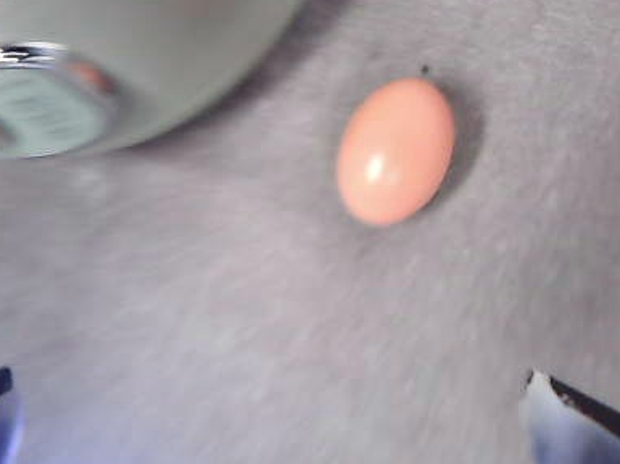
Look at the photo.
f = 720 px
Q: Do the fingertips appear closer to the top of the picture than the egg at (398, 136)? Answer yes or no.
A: No
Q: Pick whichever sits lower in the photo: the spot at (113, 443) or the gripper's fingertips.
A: The spot at (113, 443)
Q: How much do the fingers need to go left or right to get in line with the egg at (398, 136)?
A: 0.05 meters right
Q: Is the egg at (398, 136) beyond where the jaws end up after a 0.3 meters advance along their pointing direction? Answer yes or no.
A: No
